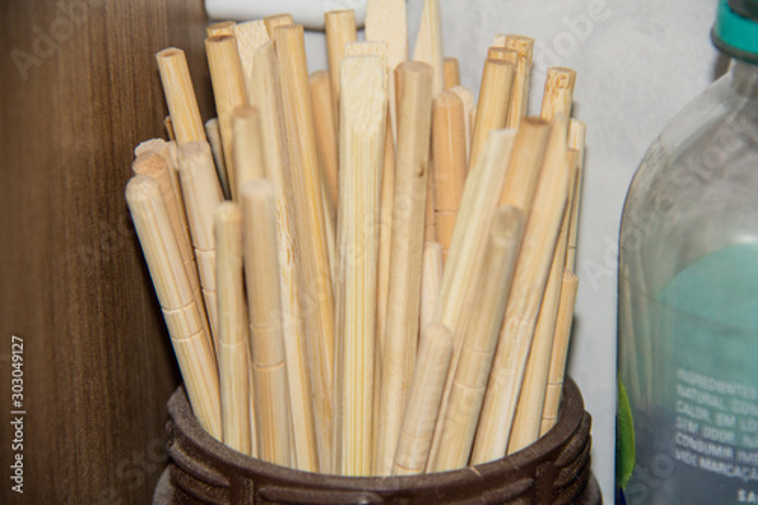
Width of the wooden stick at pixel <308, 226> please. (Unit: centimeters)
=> 0.6 cm
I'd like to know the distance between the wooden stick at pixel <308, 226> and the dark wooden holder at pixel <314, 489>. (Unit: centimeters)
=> 6.1 cm
